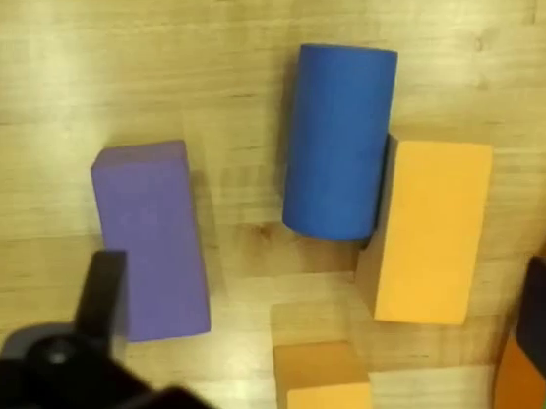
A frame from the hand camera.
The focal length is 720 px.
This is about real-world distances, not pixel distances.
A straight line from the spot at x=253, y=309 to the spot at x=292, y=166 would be 3.1 in long.
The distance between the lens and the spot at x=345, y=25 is 12.1 in.
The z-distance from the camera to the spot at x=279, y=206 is 12.8 in.
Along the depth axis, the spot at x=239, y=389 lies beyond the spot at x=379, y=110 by 2.6 in.
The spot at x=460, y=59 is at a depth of 12.5 in.
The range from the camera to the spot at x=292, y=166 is 11.6 in.
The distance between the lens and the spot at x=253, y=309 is 13.3 in.
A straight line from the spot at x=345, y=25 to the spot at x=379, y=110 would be 1.8 in long.
